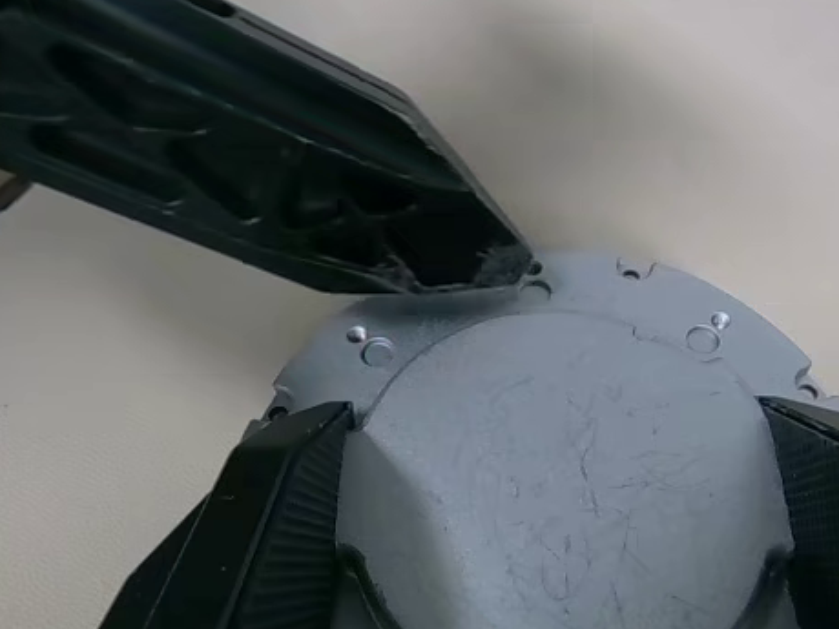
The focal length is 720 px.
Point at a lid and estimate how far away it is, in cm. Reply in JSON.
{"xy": [88, 72], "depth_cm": 7.8}
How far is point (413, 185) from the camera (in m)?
0.093
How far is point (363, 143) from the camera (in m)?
0.088
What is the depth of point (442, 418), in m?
0.098
